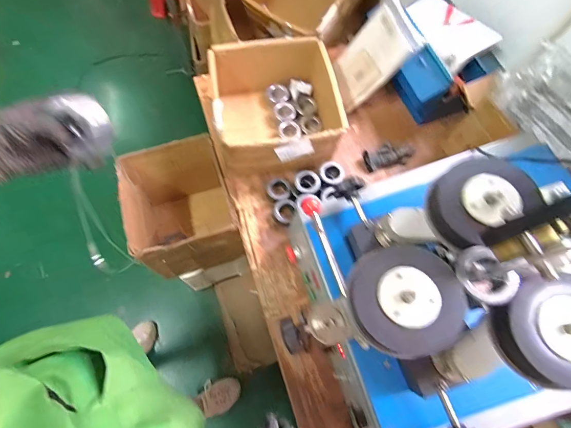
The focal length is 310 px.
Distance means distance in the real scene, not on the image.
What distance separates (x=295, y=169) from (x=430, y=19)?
0.584 meters

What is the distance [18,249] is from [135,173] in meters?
0.801

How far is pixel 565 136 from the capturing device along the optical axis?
0.740 meters

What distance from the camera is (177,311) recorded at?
1.420m

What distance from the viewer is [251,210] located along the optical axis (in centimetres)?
86.9

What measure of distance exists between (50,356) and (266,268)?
1.550 ft

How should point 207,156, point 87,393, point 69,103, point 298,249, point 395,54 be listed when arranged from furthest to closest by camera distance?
point 207,156
point 395,54
point 298,249
point 87,393
point 69,103

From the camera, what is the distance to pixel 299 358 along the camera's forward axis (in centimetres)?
71.9

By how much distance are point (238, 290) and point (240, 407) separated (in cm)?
49.1

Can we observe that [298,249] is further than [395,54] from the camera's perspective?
No

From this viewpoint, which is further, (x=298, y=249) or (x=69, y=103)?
(x=298, y=249)

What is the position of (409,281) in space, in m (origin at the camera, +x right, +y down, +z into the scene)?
(0.153, 0.084, 0.387)

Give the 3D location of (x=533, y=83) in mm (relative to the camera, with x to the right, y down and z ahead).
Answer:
(562, -296, 730)

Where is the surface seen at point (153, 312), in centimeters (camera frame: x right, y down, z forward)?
(-62.2, 46.2, 141.2)

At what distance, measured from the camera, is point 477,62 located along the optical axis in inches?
33.86

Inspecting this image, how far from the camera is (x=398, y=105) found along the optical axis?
105.0cm

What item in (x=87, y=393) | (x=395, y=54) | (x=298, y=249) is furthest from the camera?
(x=395, y=54)

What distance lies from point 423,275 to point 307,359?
1.422 ft

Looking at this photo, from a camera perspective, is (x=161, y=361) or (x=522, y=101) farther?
(x=161, y=361)

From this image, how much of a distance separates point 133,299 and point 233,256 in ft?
2.247

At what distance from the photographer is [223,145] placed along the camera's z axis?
755 millimetres

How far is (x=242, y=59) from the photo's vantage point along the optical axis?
2.954ft

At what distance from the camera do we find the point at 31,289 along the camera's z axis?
129.4cm
